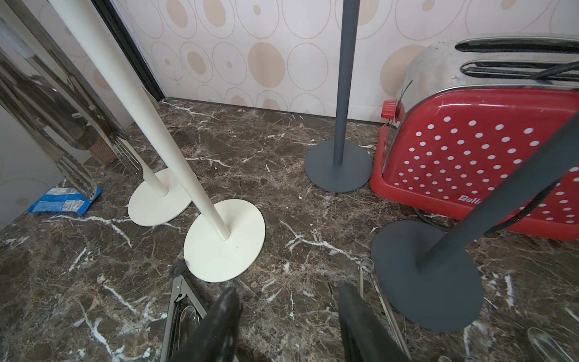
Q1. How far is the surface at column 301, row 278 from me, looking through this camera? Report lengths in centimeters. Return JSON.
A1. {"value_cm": 29.8}

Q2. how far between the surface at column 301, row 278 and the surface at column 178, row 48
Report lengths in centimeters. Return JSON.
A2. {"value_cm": 65.3}

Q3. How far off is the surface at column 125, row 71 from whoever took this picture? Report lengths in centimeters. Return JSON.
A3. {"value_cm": 15.3}

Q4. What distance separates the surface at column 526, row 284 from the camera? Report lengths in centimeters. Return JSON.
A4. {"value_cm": 26.4}

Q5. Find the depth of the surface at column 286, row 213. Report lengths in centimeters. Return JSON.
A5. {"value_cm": 36.7}

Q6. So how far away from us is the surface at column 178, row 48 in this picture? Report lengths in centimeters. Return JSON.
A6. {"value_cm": 57.9}

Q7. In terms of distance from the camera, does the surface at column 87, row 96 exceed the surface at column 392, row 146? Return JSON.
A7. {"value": false}

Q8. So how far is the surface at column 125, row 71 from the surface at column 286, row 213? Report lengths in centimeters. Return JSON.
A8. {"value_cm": 28.0}

